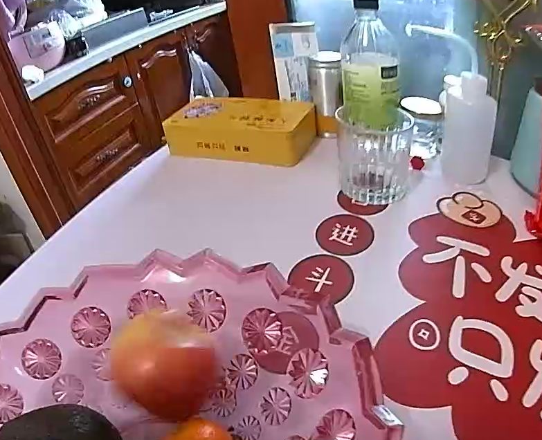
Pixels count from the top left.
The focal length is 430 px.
<question>i need the depth for the point at column 348, row 72
Measure in centimeters. Reply in plain English.</question>
<answer>Measured from the camera, the point at column 348, row 72 is 49.4 cm away.</answer>
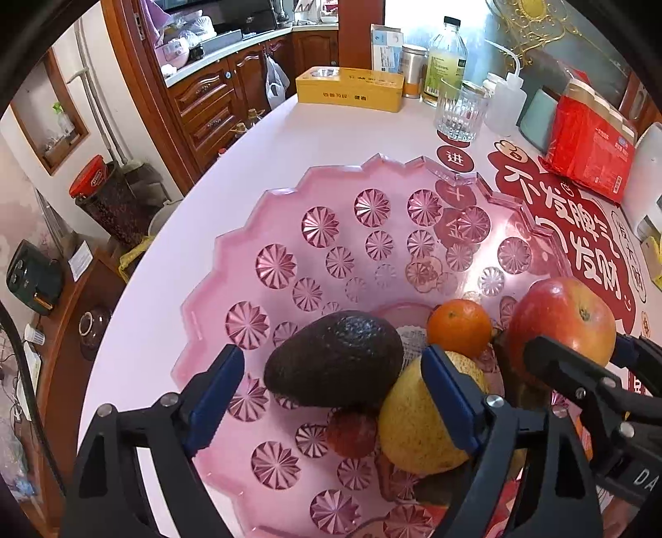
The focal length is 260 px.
<question>i need the depth for the point at column 487, row 238
Measure in centimeters. Reply in plain English.</question>
<answer>Measured from the camera, the point at column 487, row 238 is 17.5 cm away.</answer>
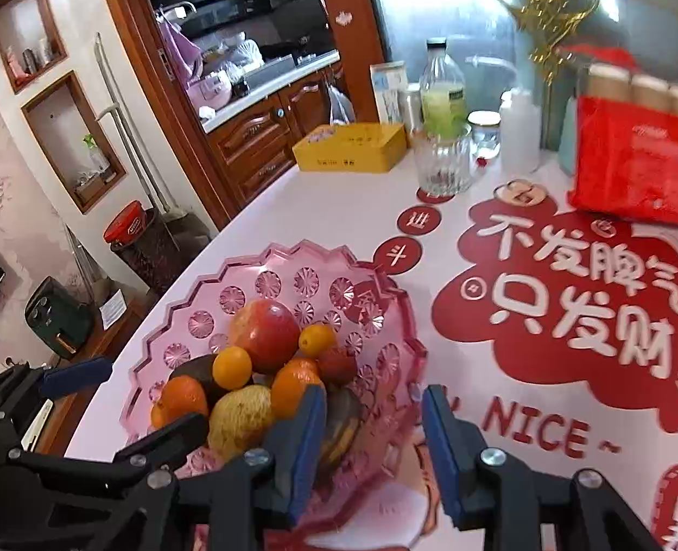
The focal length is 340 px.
<question>i need the depth for the point at column 348, row 233
Measure in centimeters. Reply in plain English.</question>
<answer>Measured from the camera, the point at column 348, row 233 is 43.1 cm away.</answer>
